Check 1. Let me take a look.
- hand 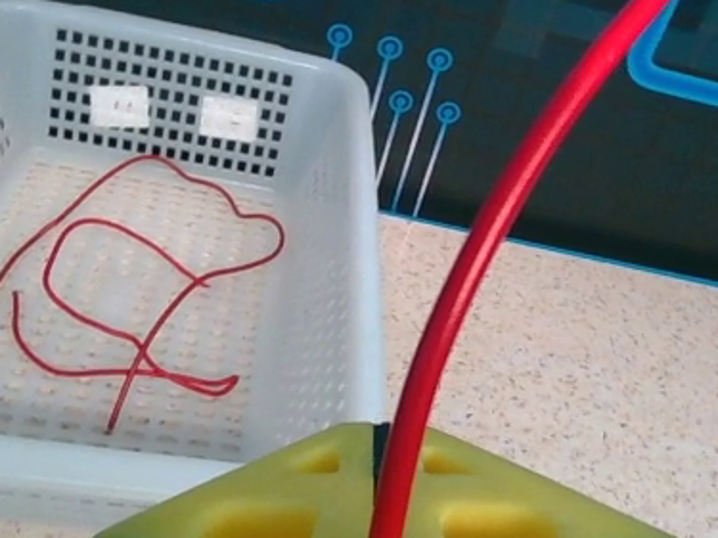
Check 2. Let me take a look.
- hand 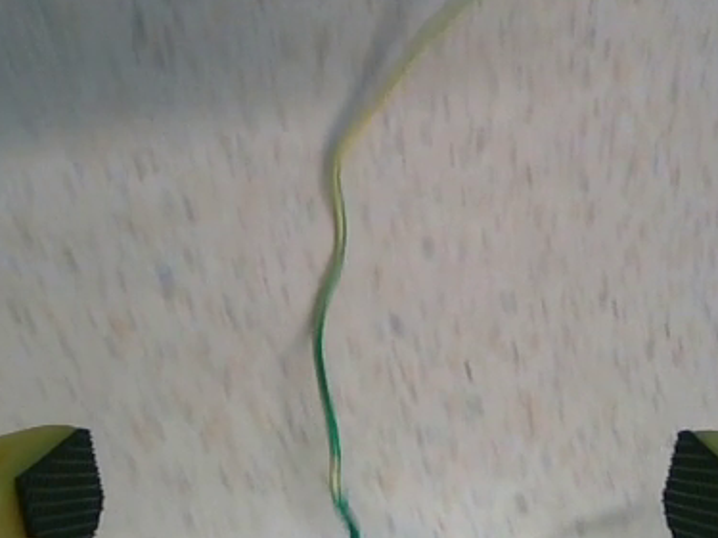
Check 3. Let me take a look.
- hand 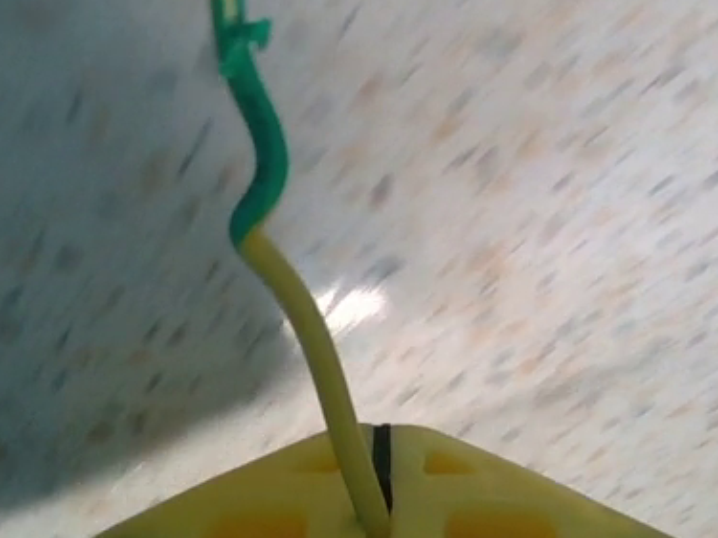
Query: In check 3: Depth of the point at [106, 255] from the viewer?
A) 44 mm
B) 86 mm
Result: B
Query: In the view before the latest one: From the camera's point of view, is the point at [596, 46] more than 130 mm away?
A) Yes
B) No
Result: A
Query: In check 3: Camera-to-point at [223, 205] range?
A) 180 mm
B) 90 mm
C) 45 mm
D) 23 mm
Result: B
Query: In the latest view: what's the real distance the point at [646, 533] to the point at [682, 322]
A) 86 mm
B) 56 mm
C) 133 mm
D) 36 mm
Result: A
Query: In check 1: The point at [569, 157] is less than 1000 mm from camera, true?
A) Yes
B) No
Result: A
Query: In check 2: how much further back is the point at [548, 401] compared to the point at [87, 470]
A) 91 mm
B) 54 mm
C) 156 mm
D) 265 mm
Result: C
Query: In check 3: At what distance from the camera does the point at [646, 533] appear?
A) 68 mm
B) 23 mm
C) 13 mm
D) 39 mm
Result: A
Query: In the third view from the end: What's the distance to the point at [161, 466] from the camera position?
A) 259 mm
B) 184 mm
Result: A
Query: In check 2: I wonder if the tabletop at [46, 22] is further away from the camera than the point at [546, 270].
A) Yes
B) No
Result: B
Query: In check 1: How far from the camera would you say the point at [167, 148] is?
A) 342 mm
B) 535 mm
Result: B
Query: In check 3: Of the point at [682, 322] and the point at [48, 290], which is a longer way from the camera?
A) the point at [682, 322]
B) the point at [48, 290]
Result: A
